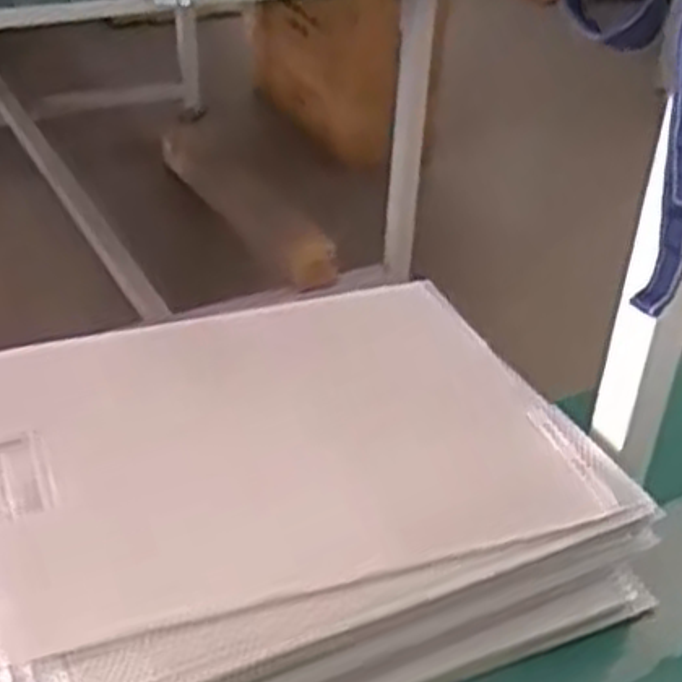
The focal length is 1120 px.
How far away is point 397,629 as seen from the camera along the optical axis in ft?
1.90

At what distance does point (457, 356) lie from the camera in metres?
0.72

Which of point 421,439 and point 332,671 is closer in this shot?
point 332,671

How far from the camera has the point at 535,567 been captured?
1.992 feet

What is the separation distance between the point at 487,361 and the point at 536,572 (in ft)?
0.52

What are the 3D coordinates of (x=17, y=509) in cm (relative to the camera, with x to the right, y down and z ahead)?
(-18.7, 9.8, 65.9)

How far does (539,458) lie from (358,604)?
17.6 cm

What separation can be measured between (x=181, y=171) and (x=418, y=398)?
6.958 ft

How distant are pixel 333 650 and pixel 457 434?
0.19 meters

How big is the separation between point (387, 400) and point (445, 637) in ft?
0.58

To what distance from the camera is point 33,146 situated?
2525 mm

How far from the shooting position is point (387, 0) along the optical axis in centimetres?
219.1

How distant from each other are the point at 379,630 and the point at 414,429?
0.17m

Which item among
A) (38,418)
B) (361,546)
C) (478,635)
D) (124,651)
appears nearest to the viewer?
(124,651)

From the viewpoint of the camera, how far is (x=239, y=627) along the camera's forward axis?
0.56 meters

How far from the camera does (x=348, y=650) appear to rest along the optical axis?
0.57 metres

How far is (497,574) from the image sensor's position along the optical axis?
599mm

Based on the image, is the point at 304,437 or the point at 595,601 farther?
the point at 304,437

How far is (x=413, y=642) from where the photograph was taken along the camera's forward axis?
0.59 metres

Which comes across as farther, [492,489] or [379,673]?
[492,489]

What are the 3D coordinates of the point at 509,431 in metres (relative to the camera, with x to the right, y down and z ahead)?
(0.107, 0.057, 0.700)

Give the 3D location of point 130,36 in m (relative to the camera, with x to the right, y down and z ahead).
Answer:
(-0.476, -0.693, 2.621)

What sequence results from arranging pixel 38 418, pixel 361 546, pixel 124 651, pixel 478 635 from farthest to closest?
1. pixel 38 418
2. pixel 361 546
3. pixel 478 635
4. pixel 124 651
